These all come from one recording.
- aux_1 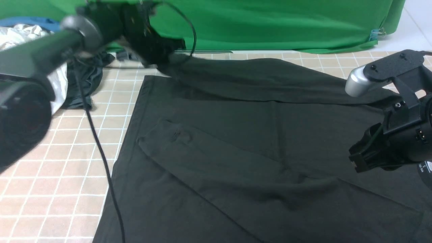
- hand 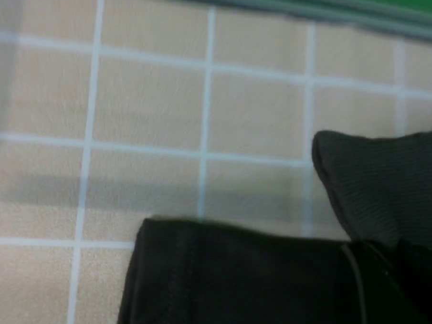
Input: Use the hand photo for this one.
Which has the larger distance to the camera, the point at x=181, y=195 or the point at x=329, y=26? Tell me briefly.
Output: Probably the point at x=329, y=26.
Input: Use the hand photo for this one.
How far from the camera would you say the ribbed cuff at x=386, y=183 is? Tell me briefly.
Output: 18.1 centimeters.
